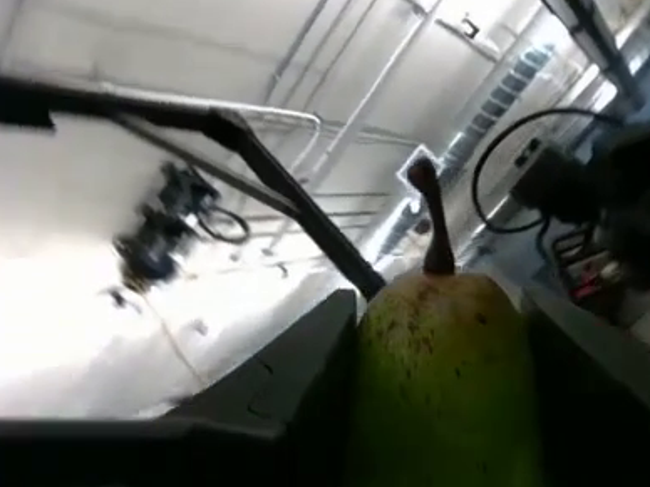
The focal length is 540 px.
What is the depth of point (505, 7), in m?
3.706
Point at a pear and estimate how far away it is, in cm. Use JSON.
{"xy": [444, 430], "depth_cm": 8.2}
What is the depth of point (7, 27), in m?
1.851
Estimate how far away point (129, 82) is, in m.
2.347
